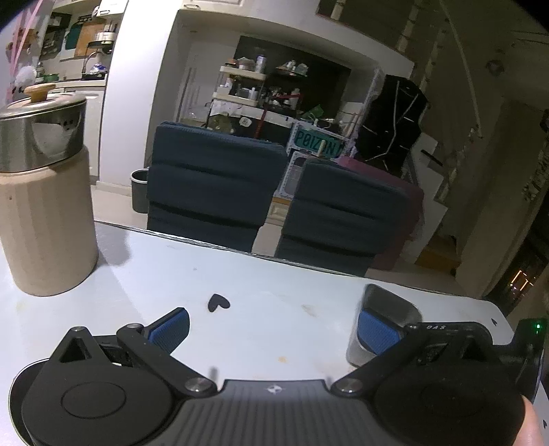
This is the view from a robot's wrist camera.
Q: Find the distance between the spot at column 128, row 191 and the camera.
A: 1.78 m.
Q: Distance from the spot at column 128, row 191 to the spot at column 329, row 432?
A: 2.14 m.
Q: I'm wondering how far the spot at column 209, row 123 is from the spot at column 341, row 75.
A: 1.14 m.
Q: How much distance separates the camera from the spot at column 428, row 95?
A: 1.41 m.
